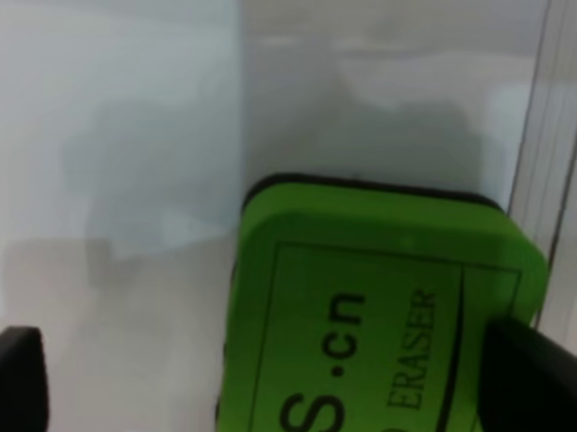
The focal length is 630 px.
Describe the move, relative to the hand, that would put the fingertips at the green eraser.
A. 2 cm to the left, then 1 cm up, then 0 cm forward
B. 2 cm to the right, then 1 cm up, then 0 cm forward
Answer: B. 2 cm to the right, then 1 cm up, then 0 cm forward
